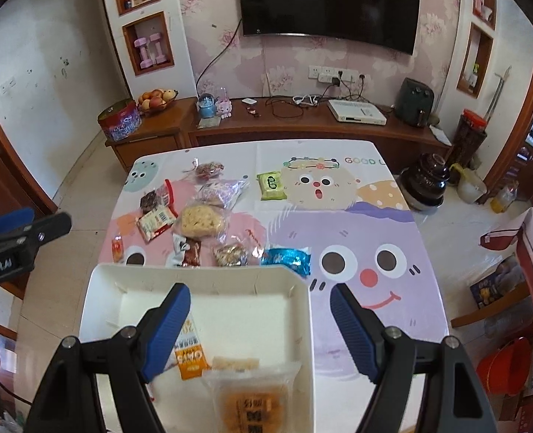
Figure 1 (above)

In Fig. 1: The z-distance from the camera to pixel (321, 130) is 1158 mm.
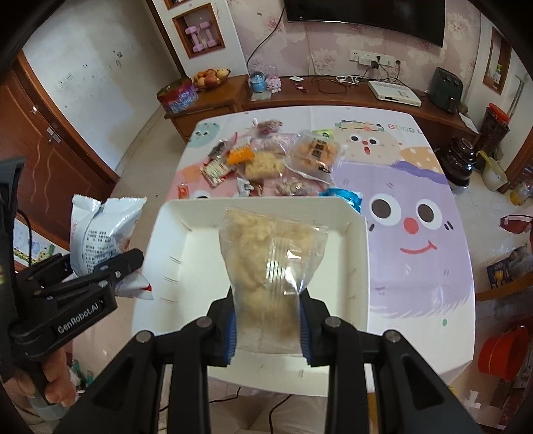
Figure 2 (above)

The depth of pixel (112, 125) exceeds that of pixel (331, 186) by 1106 mm.
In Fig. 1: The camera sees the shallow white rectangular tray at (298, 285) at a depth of 278 mm.
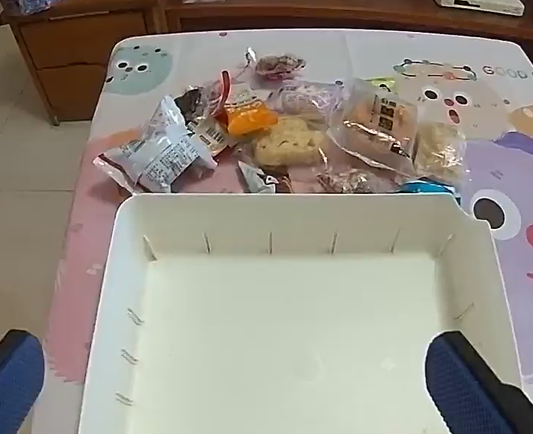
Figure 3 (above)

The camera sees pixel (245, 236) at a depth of 416 mm.
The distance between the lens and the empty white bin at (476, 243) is 370 mm.
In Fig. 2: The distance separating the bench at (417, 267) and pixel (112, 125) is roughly 2496 mm.
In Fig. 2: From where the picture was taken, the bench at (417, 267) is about 269 mm away.
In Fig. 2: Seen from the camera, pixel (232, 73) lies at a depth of 1119 mm.
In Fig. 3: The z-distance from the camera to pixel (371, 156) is 469 mm.
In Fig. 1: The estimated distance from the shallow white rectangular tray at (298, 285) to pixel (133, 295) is 278 mm.
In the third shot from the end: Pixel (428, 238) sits 1113 mm from the camera.
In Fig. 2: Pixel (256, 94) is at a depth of 1127 mm.
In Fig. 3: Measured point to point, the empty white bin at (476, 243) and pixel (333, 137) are 188 mm apart.
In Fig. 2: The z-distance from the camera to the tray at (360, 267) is 235 mm.
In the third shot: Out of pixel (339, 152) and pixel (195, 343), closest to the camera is pixel (195, 343).
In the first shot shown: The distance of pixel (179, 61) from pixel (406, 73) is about 1511 mm.
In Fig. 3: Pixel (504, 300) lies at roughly 319 mm from the camera.
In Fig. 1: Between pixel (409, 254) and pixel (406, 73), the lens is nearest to pixel (409, 254).
